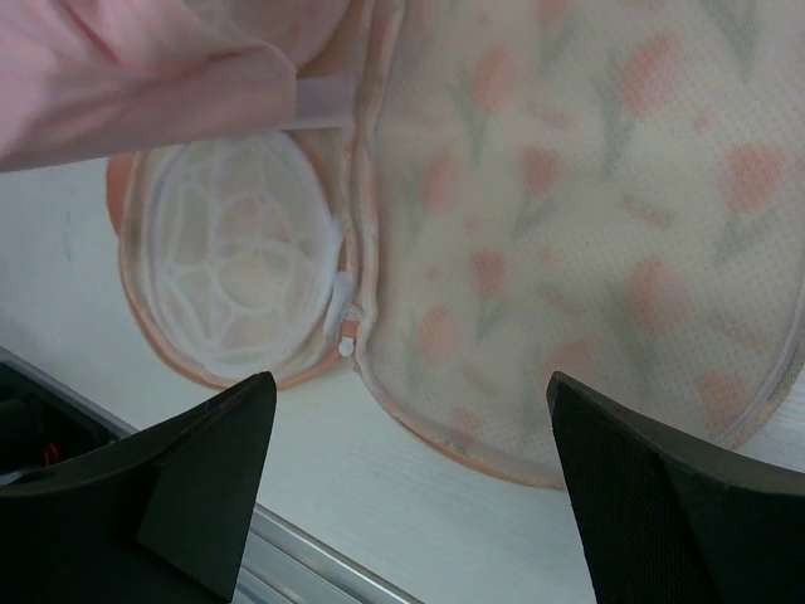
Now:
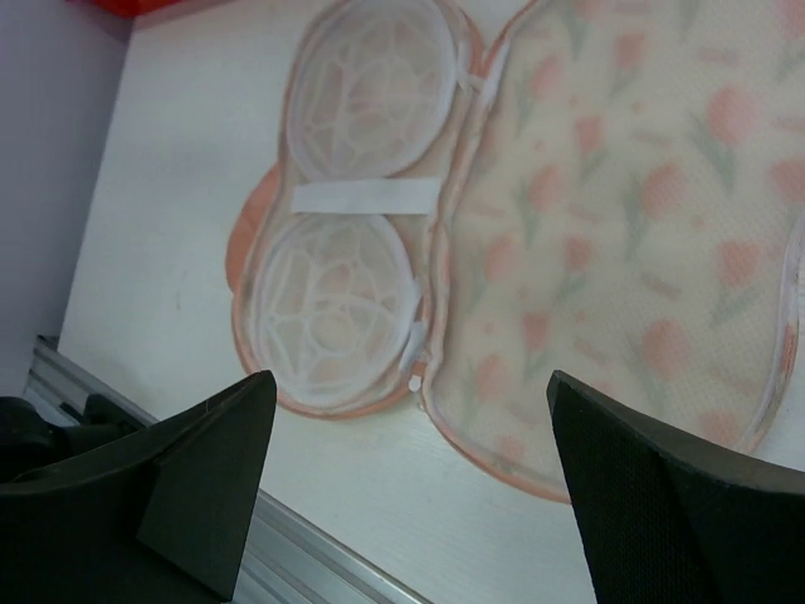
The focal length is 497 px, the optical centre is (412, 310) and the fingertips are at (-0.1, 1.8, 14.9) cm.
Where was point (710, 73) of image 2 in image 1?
out of view
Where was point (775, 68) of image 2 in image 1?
out of view
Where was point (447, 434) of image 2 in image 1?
[389, 409]
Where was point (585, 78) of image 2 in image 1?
out of view
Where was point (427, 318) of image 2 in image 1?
[352, 267]
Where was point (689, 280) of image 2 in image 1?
[686, 202]
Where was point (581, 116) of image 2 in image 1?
out of view
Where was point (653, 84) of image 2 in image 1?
out of view
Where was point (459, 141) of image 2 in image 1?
[375, 20]
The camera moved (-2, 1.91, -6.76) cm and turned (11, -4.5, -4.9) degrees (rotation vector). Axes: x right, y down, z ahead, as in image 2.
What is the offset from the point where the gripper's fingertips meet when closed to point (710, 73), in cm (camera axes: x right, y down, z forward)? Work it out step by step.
Match in image 1: out of view, so can't triangulate
Depth ≈ 25.2 cm
Right of the camera ≈ 15.3 cm
Down from the camera ≈ -12.2 cm
From the fingertips = (right, down, depth) - fingertips = (15.3, -12.2, 25.2) - (-0.1, 1.8, 14.9) = (15.4, -14.0, 10.3) cm
Between the fingers? no
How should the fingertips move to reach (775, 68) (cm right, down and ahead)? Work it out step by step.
Match in image 1: out of view, so can't triangulate
Depth ≈ 23.6 cm
Right of the camera ≈ 17.5 cm
Down from the camera ≈ -11.6 cm
From the fingertips = (right, down, depth) - fingertips = (17.5, -11.6, 23.6) - (-0.1, 1.8, 14.9) = (17.6, -13.4, 8.7) cm
Between the fingers? no
